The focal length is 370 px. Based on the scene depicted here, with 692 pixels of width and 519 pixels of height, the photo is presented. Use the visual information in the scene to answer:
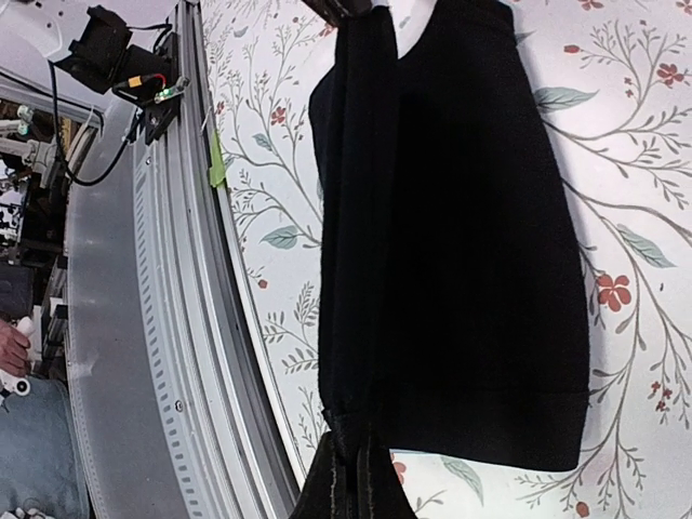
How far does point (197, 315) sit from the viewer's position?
0.275 metres

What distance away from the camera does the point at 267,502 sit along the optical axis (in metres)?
0.206

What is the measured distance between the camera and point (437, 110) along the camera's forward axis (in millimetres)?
168

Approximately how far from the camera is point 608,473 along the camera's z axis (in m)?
0.105

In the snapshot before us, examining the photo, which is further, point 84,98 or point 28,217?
point 28,217

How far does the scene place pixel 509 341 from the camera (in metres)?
0.136

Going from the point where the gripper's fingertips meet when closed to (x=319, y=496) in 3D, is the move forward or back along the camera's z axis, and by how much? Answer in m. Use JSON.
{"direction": "back", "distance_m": 0.031}

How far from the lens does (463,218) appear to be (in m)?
0.155

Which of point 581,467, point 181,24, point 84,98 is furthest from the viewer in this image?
point 84,98

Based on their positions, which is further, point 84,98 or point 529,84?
point 84,98

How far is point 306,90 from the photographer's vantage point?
0.782ft

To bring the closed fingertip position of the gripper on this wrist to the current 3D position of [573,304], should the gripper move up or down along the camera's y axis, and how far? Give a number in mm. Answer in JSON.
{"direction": "up", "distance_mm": 34}

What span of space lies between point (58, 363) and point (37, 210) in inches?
104.90

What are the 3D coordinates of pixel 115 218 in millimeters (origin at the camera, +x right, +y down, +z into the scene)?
(-321, -53, 439)

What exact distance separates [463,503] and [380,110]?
0.556 ft

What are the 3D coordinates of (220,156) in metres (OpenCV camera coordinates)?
(-0.114, -0.090, 0.307)

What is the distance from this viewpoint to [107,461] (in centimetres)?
39.1

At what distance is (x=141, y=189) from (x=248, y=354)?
26.6 centimetres

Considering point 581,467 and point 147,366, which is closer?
point 581,467

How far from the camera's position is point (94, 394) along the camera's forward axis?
0.433 meters

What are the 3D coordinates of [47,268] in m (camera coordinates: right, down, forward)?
(-2.607, 0.101, 2.462)

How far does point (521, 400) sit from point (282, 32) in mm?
311

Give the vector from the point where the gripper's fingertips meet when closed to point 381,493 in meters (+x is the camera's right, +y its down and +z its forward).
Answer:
(0.005, -0.005, -0.030)

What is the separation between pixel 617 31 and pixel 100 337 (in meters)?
0.606

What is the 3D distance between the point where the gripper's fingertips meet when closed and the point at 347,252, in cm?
5.6

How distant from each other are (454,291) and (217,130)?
10.31 inches

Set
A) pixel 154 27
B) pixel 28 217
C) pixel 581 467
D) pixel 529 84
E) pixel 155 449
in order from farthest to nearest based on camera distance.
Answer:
pixel 28 217 → pixel 154 27 → pixel 155 449 → pixel 529 84 → pixel 581 467
